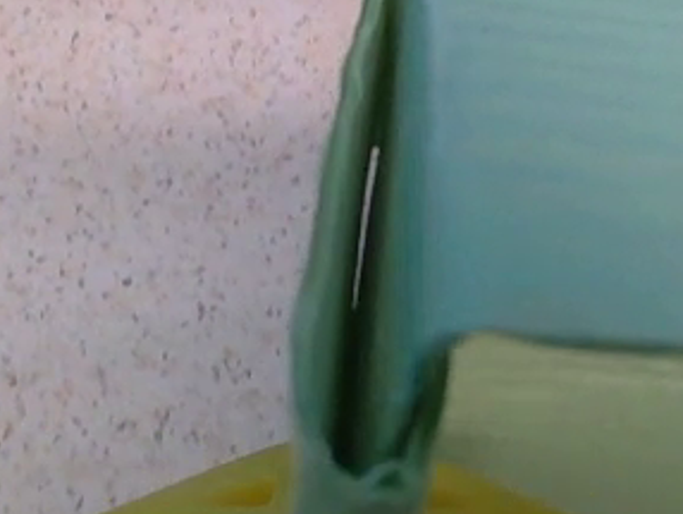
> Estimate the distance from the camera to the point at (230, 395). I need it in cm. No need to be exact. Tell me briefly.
It's 29 centimeters away.
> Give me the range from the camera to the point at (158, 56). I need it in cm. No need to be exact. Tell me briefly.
38 centimeters or so.
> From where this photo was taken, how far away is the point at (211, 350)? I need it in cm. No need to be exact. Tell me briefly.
The camera is 30 centimeters from the point at (211, 350).
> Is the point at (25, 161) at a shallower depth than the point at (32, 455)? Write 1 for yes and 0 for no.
0
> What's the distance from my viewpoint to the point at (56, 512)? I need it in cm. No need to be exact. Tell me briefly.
Its depth is about 27 centimeters.
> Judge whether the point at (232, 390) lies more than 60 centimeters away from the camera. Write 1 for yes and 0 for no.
0
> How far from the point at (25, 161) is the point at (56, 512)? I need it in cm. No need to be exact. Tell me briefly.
Around 14 centimeters, point to point.
